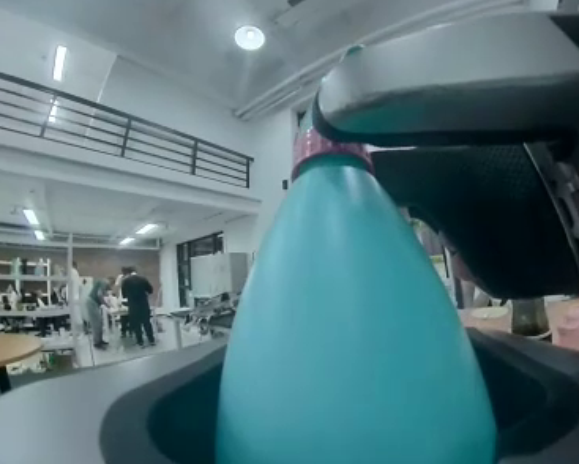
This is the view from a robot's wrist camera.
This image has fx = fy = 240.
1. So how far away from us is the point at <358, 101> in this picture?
Depth: 5.8 cm.
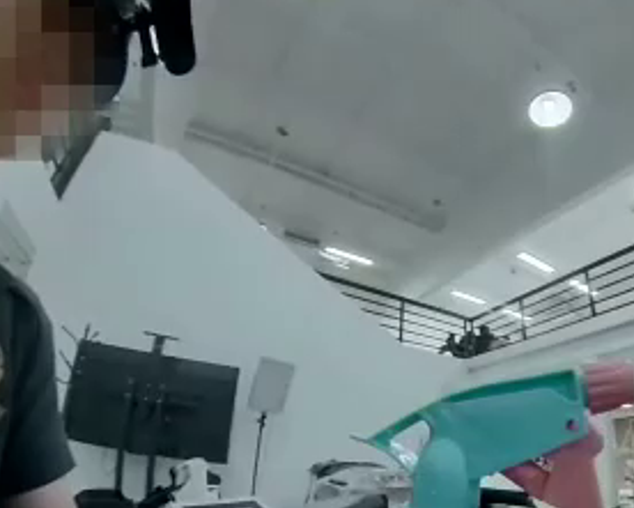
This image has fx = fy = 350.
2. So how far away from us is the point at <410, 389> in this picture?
Depth: 361.6 cm.
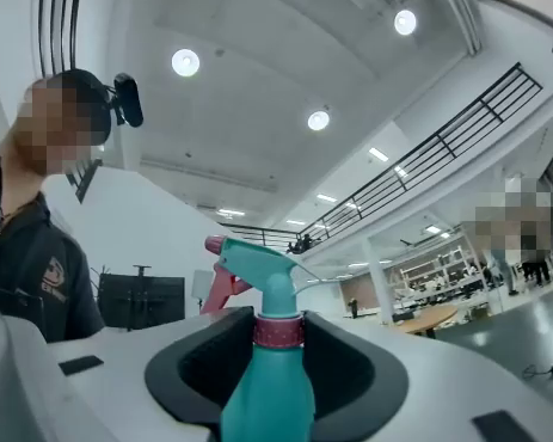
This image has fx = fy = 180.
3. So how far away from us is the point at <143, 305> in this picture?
Depth: 190.7 cm.
